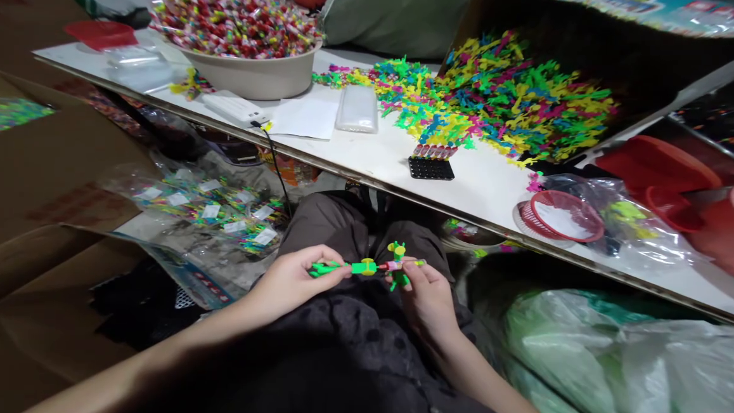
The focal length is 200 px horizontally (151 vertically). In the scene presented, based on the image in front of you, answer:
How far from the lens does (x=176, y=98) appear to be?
482mm

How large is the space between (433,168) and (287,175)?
0.757 metres

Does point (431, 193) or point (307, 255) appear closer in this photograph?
point (307, 255)

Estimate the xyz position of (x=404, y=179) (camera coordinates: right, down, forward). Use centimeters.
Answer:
(8.0, -7.7, 42.9)

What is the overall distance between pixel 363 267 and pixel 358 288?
7.45 inches

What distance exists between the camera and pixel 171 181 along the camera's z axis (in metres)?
0.827

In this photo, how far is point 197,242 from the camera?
33.80 inches

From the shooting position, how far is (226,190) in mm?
819

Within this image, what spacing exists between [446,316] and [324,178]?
994mm

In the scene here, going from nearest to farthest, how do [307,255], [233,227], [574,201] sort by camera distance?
[307,255] < [574,201] < [233,227]

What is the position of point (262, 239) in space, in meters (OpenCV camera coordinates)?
(-0.391, 0.164, 0.732)

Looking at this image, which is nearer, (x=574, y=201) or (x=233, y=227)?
(x=574, y=201)

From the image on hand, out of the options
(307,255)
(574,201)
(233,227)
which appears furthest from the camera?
(233,227)

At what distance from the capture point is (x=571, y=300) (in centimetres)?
47.7

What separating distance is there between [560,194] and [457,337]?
42.2cm

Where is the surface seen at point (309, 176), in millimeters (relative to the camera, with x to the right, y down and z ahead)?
(-293, -205, 1022)

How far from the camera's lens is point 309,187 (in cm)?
107.3

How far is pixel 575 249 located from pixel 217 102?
0.853 meters

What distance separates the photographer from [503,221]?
0.404 metres

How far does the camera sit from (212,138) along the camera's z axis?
891mm

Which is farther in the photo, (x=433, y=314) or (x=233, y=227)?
(x=233, y=227)

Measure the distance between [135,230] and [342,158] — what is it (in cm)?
106.0

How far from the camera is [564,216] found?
41.9 centimetres
